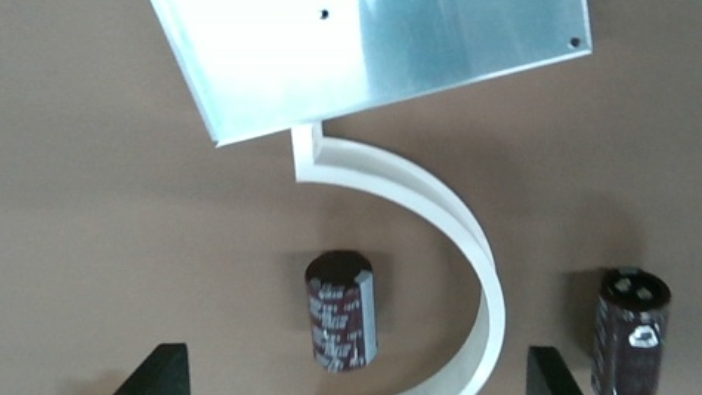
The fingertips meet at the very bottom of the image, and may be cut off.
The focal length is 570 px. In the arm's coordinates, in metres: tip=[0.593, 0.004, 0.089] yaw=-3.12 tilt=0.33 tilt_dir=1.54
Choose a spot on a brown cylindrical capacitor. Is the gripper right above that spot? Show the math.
Brown cylindrical capacitor: at (340, 272)
Where the gripper would land: (372, 210)
Gap right in the picture ≈ -0.014 m
Gap up in the picture ≈ -0.022 m
Picture right, in the arm's axes = (cos(yaw), sin(yaw)) = (cos(-3.12), sin(-3.12)) = (-1.000, -0.022)
Picture up, in the arm's axes = (-sin(yaw), cos(yaw)) = (0.022, -1.000)
Move = gap right × picture right + gap up × picture up = -0.014 × (-1.000, -0.022) + (-0.022) × (0.022, -1.000) = (0.014, 0.022) m
Goal = tip + move = (0.593, 0.004) + (0.014, 0.022) = (0.607, 0.026) m
Length of the move = √(0.014² + 0.022²) = 0.026 m
Lined up (within 0.02 m)? 0.026 ≥ 0.02, so no
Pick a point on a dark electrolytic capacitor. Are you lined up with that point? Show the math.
Dark electrolytic capacitor: at (633, 295)
Where the gripper would land: (372, 210)
Gap right in the picture ≈ 0.113 m
Gap up in the picture ≈ -0.035 m
Picture right, in the arm's axes = (cos(yaw), sin(yaw)) = (cos(-3.12), sin(-3.12)) = (-1.000, -0.022)
Picture up, in the arm's axes = (-sin(yaw), cos(yaw)) = (0.022, -1.000)
Move = gap right × picture right + gap up × picture up = 0.113 × (-1.000, -0.022) + (-0.035) × (0.022, -1.000) = (-0.114, 0.033) m
Goal = tip + move = (0.593, 0.004) + (-0.114, 0.033) = (0.479, 0.037) m
Length of the move = √((-0.114)² + 0.033²) = 0.119 m
Lined up (within 0.02 m)? 0.119 ≥ 0.02, so no
